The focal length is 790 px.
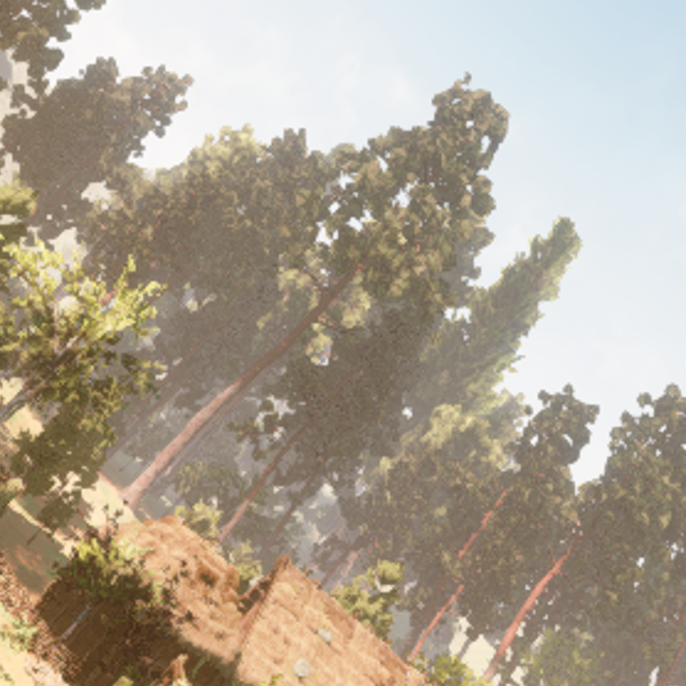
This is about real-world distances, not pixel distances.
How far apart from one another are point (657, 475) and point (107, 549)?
5891 centimetres

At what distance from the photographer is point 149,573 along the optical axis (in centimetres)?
3717

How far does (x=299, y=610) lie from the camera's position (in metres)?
45.6

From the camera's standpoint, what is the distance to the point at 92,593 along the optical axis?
36793mm

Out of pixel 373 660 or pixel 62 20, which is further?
pixel 62 20

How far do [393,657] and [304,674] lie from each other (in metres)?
6.22

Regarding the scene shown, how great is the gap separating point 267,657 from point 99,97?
51890 millimetres

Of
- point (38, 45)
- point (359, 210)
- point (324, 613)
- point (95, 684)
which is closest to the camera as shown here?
point (95, 684)

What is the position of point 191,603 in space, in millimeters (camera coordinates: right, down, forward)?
(-6343, 10855, 39473)

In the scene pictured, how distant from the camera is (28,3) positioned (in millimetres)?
63150

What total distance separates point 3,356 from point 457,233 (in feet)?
145

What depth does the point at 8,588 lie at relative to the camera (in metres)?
38.9

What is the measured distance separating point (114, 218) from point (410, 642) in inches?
1914

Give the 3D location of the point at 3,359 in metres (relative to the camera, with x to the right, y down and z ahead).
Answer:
(-17.33, 0.09, 44.88)

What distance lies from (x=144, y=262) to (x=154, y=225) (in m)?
3.67

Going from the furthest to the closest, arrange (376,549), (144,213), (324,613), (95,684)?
(376,549)
(144,213)
(324,613)
(95,684)

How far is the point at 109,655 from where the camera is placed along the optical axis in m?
37.4

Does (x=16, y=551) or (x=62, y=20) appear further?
(x=62, y=20)

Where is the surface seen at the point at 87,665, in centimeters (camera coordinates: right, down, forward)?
(-998, 1235, 3721)

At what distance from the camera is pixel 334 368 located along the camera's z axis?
259ft

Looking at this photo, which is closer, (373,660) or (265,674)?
(265,674)

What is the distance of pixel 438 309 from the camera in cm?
7788

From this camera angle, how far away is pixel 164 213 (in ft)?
243
